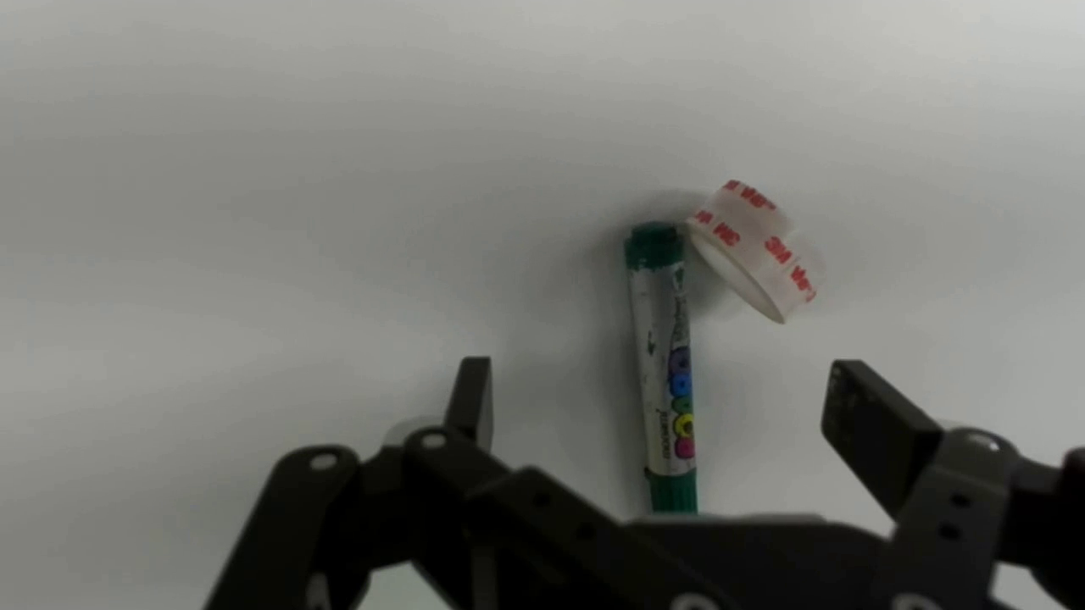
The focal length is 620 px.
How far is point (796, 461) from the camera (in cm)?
24.1
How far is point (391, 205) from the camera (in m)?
0.198
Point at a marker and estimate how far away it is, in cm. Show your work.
Location: (653, 257)
Edge pixels: (638, 370), (690, 366)
Apparent span = sqrt((690 - 638)**2 + (370 - 366)**2) = 52 px
Real span ~ 1.7 cm
Distance = focal length * real span / apparent span = 620 * 1.7 / 52 = 20.3 cm
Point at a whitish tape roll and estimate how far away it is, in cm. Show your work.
Location: (748, 240)
Edge pixels: (708, 199), (810, 301)
Apparent span = sqrt((810 - 708)**2 + (301 - 199)**2) = 144 px
Real span ~ 4.2 cm
Distance = focal length * real span / apparent span = 620 * 4.2 / 144 = 18.1 cm
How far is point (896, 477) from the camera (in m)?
0.130
